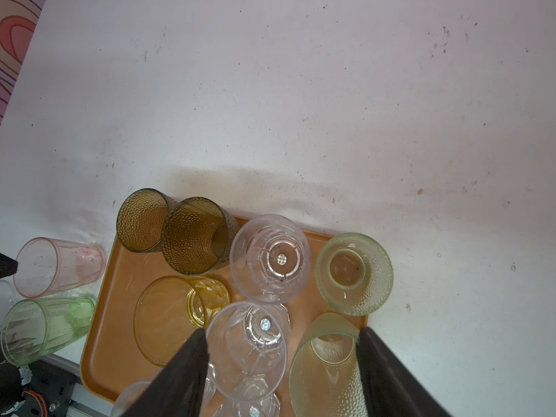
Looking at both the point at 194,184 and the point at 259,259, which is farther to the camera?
the point at 194,184

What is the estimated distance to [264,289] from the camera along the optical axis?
26.2cm

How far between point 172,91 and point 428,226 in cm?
44.5

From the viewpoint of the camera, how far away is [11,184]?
1.467 feet

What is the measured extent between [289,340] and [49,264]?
13.49 inches

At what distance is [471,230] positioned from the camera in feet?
0.928

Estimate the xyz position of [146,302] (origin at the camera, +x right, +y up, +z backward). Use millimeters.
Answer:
(-143, -95, -254)

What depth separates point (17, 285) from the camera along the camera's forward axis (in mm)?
311

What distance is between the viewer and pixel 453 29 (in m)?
0.329

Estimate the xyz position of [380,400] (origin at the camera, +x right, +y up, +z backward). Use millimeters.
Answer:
(33, -58, -75)

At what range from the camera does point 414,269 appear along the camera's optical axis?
288mm

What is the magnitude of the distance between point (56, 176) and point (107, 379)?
339 mm

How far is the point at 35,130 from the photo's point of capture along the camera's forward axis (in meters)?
0.458

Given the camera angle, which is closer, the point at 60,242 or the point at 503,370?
the point at 503,370

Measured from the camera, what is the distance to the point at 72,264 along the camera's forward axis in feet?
1.057

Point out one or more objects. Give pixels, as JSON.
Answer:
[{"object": "frosted green tumbler", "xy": [327, 364]}]

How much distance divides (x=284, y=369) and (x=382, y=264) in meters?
0.128

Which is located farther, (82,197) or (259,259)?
(82,197)
